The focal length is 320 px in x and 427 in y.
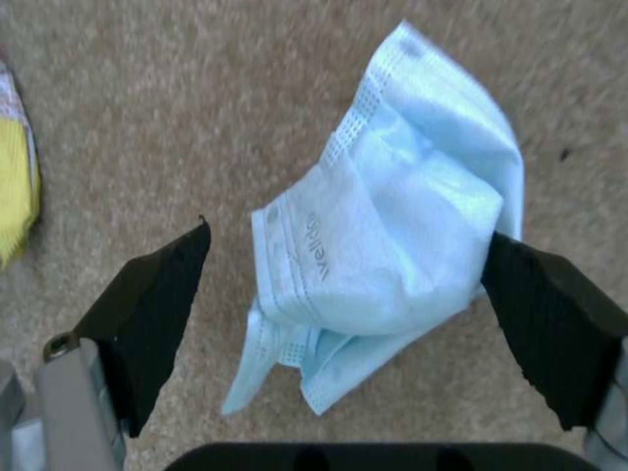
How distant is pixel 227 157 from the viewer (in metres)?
0.151

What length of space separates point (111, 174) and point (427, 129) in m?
0.158

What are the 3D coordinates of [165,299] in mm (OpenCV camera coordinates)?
(-43, 15, 93)

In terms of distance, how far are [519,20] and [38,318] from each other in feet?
0.879

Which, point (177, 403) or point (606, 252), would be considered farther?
point (177, 403)

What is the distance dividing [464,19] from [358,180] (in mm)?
67

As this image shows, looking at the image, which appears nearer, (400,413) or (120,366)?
(120,366)

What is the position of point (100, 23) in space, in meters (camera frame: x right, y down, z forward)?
(-0.112, -0.082, 0.166)

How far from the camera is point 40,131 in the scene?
17.7cm

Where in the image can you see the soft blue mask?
(386,243)

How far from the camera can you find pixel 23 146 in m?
0.172

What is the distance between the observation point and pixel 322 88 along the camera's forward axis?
13.9cm

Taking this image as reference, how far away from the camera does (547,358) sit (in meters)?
0.087

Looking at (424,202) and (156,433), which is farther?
(156,433)

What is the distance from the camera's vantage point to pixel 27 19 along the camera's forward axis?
176mm

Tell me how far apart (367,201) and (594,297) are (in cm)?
6.4

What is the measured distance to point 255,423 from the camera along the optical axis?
6.25 inches

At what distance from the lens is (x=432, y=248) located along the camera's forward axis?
106 mm
